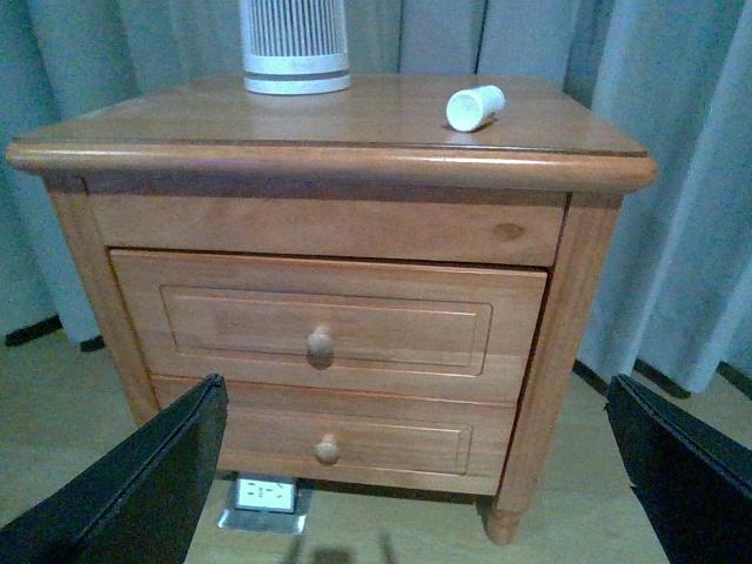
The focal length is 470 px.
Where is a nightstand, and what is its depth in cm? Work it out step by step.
Pixel: (354, 225)
Edges: (46, 183), (583, 329)
Size in pixels = sqrt((583 - 46)**2 + (329 - 183)**2) = 556 px
Physical size ~ 45.9 cm
Distance from the camera = focal length * physical size / size in pixels = 470 * 45.9 / 556 = 38.8 cm
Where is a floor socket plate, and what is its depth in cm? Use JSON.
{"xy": [264, 495], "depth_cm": 61.5}
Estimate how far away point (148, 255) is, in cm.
40.3
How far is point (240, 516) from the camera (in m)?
0.625
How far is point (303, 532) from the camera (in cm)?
60.7
